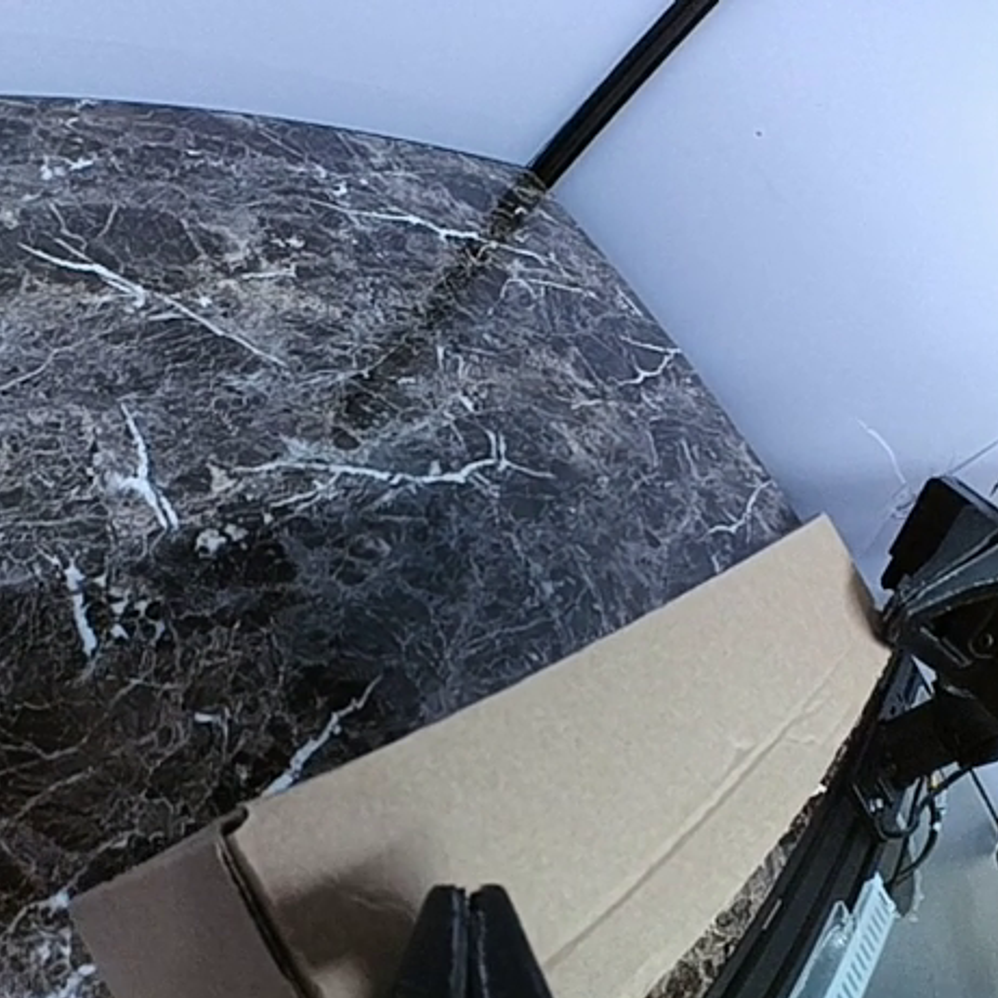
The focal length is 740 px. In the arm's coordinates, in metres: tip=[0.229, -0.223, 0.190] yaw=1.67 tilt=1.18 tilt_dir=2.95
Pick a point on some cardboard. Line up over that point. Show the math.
Cardboard: at (622, 784)
Spot straight below the gripper: (166, 956)
Offset right in the picture ≈ 0.038 m
Offset up in the picture ≈ 0.027 m
Picture right, in the arm's axes = (cos(yaw), sin(yaw)) = (cos(1.67), sin(1.67)) = (-0.099, 0.995)
Picture up, in the arm's axes = (-sin(yaw), cos(yaw)) = (-0.995, -0.099)
Move = offset right · picture right + offset up · picture up = 0.038 · (-0.099, 0.995) + 0.027 · (-0.995, -0.099) = (-0.031, 0.035) m
New position = tip + move = (0.229, -0.223) + (-0.031, 0.035) = (0.198, -0.188) m
Distance to move = √((-0.031)² + 0.035²) = 0.047 m
Lined up already (within 0.02 m)? 0.047 ≥ 0.02, so no
